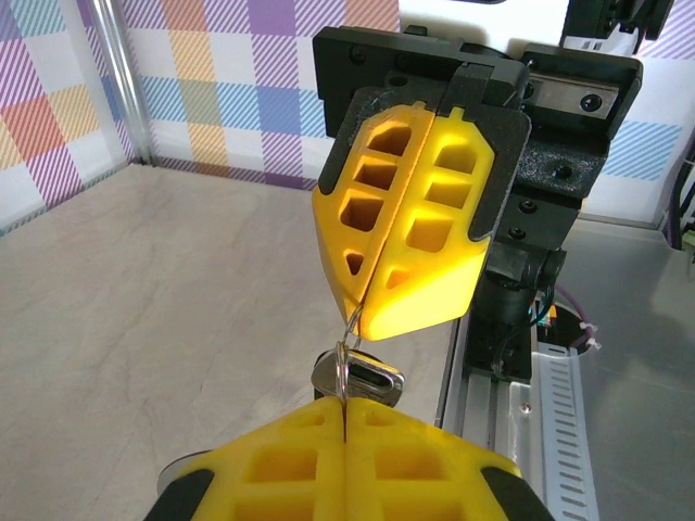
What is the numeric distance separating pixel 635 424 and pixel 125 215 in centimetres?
76.8

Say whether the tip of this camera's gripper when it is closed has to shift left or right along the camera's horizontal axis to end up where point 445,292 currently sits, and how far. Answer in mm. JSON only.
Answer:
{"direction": "right", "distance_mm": 26}

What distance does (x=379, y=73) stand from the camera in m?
0.141

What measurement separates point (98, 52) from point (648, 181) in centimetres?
101.1

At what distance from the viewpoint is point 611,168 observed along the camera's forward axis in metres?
0.675

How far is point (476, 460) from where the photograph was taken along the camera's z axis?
0.065 m

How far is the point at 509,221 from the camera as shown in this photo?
6.39 inches

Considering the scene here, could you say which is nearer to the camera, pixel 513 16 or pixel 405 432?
pixel 405 432

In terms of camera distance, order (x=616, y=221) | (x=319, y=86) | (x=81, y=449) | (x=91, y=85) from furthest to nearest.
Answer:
(x=91, y=85)
(x=616, y=221)
(x=81, y=449)
(x=319, y=86)

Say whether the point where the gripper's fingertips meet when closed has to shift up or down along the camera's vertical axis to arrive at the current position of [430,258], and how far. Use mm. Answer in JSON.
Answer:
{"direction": "up", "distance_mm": 36}

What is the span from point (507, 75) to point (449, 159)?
1.16 inches

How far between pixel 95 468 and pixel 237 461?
39.5cm

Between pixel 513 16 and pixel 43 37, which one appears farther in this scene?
pixel 43 37

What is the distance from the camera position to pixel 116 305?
0.543 m

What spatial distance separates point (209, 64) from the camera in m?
0.812

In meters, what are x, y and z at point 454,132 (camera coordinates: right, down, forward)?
(0.031, -0.035, 0.117)

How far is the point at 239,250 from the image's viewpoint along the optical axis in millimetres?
645

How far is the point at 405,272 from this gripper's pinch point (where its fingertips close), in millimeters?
39

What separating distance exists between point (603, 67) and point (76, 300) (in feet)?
1.999

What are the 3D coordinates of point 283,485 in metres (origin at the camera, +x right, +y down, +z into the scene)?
(-0.008, 0.032, 0.060)

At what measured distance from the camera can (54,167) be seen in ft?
2.542

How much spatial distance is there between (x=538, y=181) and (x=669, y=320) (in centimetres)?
50.7

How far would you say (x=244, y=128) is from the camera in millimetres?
864

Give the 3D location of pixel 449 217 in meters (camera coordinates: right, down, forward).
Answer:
(0.028, -0.011, 0.110)

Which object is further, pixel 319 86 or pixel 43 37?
pixel 43 37

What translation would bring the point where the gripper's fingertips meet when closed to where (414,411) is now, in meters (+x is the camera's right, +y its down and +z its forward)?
(0.071, 0.113, 0.327)

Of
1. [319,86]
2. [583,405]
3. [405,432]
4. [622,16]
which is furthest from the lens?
[583,405]
